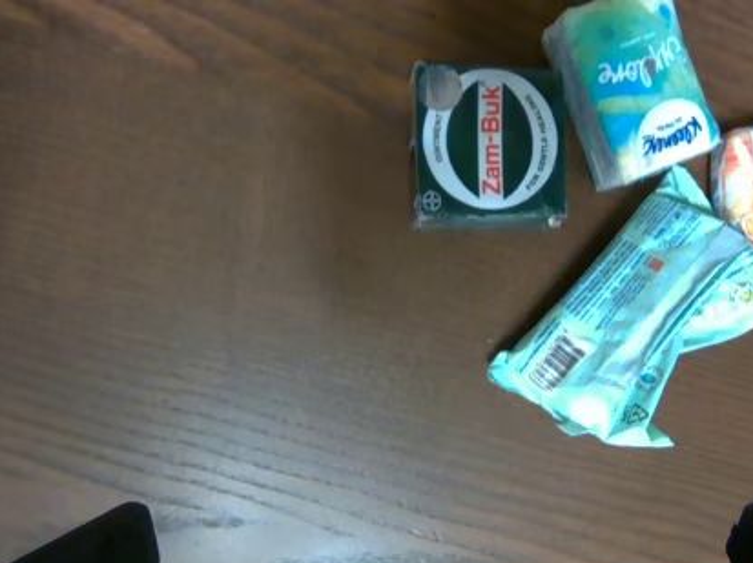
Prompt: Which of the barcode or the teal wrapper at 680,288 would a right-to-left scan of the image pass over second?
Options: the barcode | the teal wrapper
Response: the barcode

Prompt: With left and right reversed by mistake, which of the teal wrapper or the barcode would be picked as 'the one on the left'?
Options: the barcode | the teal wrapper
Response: the teal wrapper

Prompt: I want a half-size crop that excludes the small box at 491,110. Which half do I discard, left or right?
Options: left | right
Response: right

